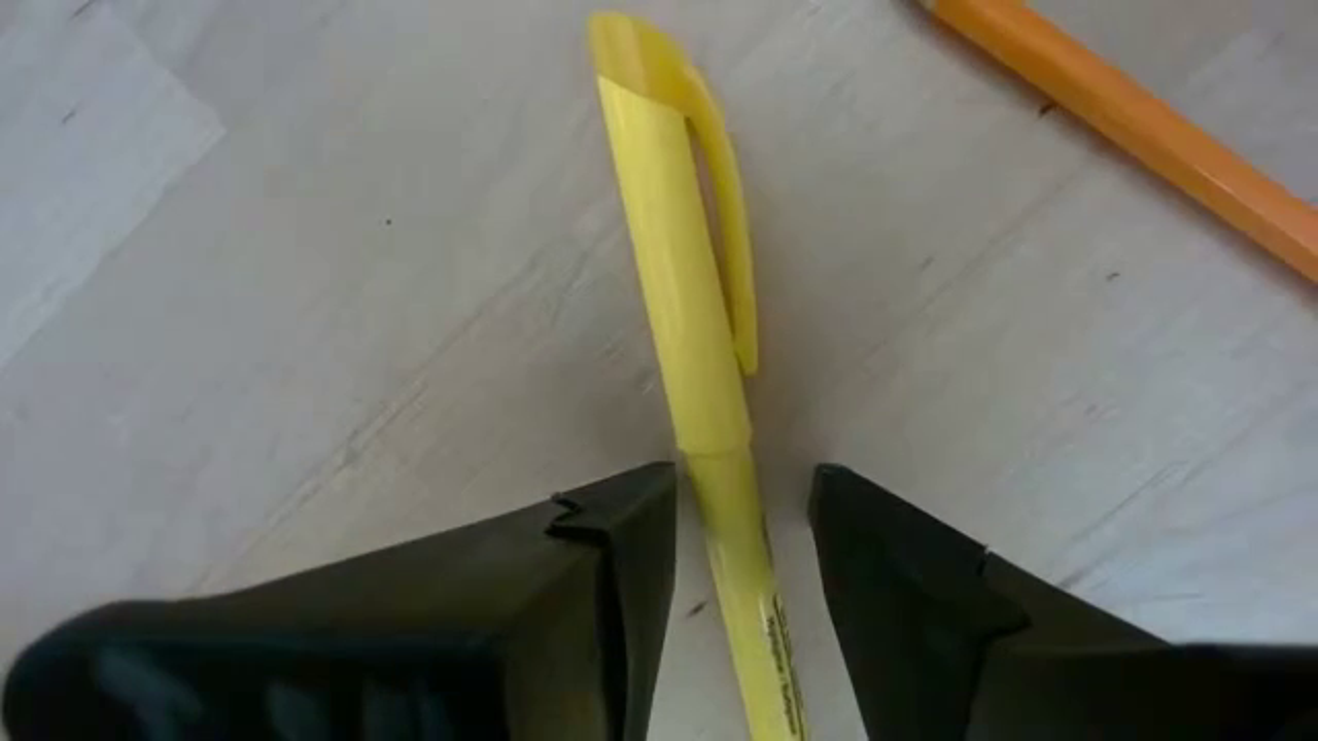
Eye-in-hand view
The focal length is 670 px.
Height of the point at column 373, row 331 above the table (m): 0.000
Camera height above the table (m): 0.100
